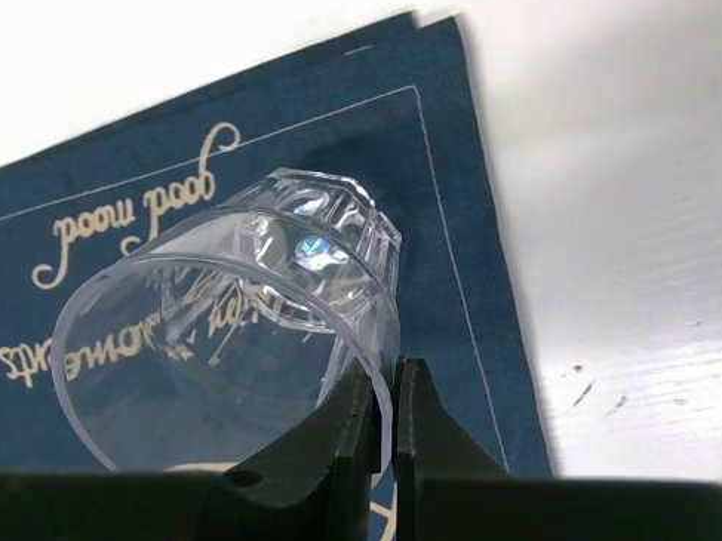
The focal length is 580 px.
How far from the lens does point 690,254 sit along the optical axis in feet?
0.62

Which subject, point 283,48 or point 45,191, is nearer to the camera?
point 283,48

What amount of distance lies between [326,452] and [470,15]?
155 mm

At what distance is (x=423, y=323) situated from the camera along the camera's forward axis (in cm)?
22.3

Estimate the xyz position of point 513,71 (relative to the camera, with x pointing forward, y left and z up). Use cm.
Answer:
(18.9, -5.0, 6.5)

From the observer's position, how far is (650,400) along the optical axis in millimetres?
209

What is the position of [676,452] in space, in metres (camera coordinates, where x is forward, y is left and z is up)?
(0.212, -0.122, -0.071)

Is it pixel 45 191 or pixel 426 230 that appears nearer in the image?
pixel 426 230

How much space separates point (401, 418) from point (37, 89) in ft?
0.69

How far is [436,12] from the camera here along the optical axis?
7.50 inches

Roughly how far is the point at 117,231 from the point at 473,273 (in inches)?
5.70

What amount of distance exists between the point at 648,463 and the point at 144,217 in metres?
0.22

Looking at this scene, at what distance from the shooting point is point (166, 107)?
0.22m

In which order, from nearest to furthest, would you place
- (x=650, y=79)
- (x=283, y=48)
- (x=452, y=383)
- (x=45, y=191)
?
(x=650, y=79) → (x=283, y=48) → (x=452, y=383) → (x=45, y=191)

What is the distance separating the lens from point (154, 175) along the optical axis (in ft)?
0.77

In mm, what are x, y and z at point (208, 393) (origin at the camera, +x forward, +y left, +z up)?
(184, 47, -38)

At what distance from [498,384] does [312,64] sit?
0.447 ft

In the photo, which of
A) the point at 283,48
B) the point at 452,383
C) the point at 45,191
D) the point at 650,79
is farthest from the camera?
the point at 45,191

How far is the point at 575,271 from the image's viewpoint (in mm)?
202

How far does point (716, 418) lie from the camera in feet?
0.67

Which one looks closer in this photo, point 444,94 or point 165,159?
point 444,94

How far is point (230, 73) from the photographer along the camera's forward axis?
8.43 inches

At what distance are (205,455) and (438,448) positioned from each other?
0.10 meters
